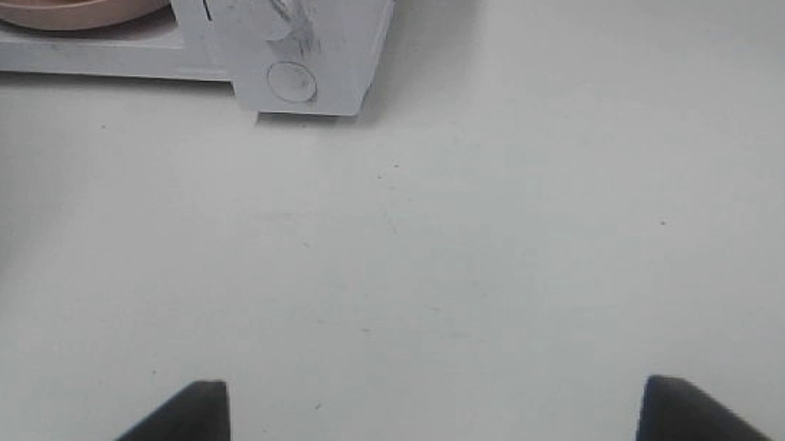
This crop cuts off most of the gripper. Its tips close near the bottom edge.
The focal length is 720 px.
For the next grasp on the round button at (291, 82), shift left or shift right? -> The answer is left.
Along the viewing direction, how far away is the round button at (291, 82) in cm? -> Roughly 52.0 centimetres.
